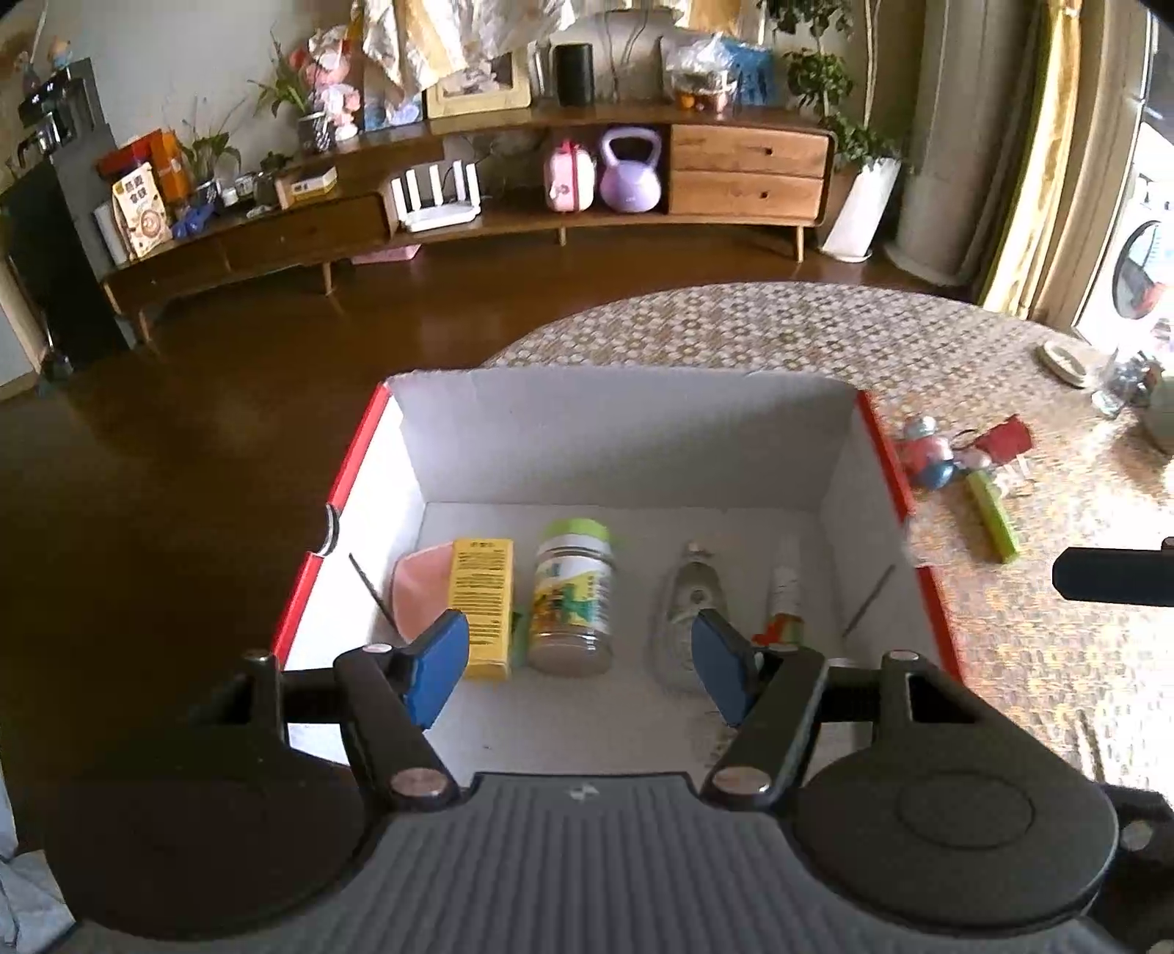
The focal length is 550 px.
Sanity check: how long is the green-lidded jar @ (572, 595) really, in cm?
8.6 cm
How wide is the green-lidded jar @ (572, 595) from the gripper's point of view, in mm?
40 mm
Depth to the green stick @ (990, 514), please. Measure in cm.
33.5 cm
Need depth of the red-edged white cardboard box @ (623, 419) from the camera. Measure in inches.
12.3 in
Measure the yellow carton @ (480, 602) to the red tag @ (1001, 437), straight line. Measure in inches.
16.2 in
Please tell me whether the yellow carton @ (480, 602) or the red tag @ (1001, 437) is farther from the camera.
The red tag
